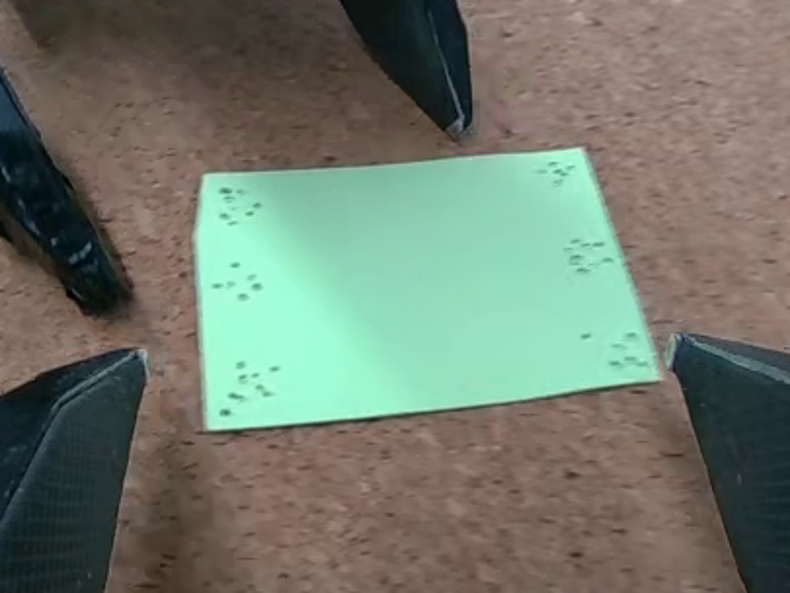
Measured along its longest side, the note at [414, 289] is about 3 in.
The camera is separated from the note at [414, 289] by 5 in.
